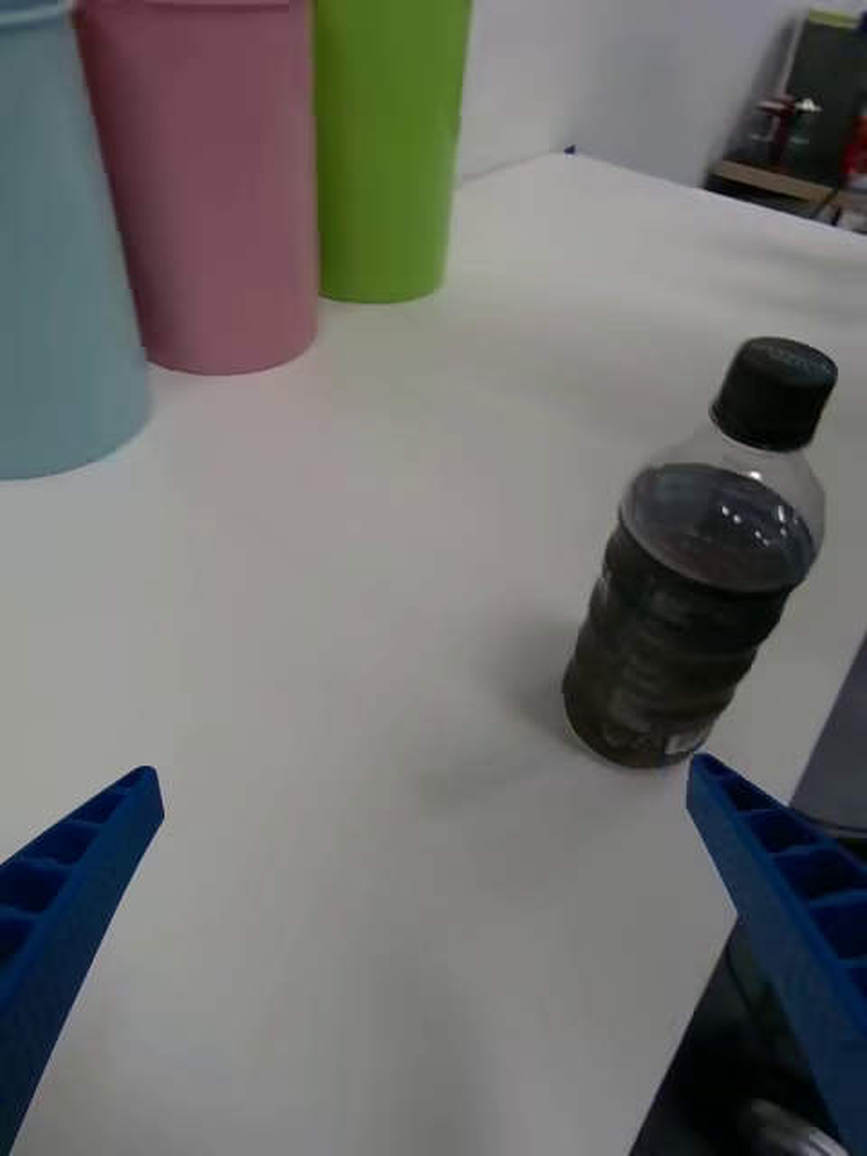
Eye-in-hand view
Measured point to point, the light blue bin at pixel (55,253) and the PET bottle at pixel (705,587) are 355 millimetres apart.
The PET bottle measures 65 millimetres across.
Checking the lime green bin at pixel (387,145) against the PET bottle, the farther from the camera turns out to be the lime green bin.
